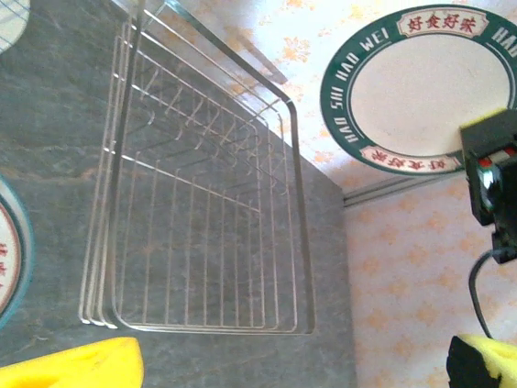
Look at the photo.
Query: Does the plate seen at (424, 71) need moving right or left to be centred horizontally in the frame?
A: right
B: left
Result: B
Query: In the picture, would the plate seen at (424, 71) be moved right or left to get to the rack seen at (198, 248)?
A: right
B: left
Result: B
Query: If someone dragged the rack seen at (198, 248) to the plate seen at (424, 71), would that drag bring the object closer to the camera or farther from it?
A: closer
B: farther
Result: A
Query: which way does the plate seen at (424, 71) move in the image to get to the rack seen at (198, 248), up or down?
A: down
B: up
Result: A
